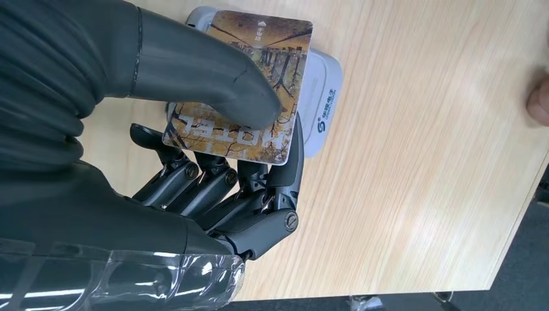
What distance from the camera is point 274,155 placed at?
0.119 m

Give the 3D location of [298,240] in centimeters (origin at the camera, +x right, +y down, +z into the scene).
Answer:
(2.5, 8.1, 27.9)

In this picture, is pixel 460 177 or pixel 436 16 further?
pixel 460 177

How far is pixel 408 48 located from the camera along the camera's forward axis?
268 mm

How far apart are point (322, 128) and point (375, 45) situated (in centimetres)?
9.4

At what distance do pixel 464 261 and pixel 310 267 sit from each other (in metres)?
0.261

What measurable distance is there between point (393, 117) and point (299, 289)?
0.671 ft

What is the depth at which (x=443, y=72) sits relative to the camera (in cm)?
29.2

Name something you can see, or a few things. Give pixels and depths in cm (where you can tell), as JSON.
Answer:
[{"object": "reader", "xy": [322, 98], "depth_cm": 22.1}, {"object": "table", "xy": [420, 161], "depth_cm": 31.3}, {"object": "card", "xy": [294, 72]}]

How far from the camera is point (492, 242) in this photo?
16.18 inches

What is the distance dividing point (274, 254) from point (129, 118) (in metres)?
0.176

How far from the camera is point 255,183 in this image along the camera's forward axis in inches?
5.21

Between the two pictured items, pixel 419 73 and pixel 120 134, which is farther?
pixel 419 73

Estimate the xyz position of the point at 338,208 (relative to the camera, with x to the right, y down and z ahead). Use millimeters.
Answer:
(66, 50, 287)

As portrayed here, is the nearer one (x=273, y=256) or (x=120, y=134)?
(x=120, y=134)

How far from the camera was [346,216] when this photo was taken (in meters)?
0.294

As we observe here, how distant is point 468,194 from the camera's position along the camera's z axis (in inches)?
14.16

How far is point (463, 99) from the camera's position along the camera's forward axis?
313 millimetres
